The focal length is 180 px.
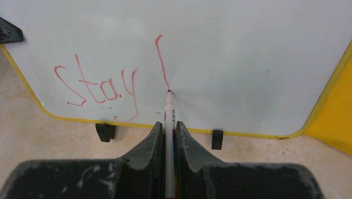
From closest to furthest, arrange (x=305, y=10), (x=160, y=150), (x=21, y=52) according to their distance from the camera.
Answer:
(x=160, y=150), (x=305, y=10), (x=21, y=52)

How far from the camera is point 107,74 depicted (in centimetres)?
20.2

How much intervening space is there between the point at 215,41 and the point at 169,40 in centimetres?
4.3

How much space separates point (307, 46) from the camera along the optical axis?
153mm

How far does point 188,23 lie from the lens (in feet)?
0.511

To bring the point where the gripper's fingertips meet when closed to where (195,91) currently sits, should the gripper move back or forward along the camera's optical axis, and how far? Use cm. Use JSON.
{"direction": "forward", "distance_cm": 5.0}

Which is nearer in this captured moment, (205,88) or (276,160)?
(205,88)

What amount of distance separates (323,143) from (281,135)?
0.248 feet

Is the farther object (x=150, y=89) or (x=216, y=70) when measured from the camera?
(x=150, y=89)

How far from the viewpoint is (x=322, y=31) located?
144 millimetres

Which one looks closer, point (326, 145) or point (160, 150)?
point (160, 150)

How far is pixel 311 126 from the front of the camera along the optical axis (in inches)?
8.62

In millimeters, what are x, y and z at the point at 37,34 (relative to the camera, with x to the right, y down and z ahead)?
(-144, -69, 184)

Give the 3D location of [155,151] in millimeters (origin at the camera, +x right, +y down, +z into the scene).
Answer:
(-10, 25, 86)

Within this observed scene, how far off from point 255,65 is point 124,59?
13.1 cm

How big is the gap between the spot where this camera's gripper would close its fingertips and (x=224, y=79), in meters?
0.077

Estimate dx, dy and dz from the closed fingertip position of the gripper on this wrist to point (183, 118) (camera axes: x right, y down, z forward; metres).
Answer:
(0.014, 0.001, 0.077)

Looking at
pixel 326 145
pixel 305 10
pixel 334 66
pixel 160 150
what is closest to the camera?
pixel 160 150

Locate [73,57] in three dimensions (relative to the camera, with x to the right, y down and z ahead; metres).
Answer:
(-0.113, -0.047, 0.195)

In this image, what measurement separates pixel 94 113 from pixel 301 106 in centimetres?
25.2

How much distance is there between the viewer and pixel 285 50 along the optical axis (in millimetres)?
157

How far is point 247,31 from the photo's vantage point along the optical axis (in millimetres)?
153

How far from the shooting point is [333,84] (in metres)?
0.170

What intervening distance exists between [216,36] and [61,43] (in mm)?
157

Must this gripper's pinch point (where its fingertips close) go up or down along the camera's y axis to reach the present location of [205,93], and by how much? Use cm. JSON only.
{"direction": "up", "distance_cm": 2.8}

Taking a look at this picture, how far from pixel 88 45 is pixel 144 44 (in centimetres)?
5.9

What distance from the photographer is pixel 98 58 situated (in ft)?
0.628
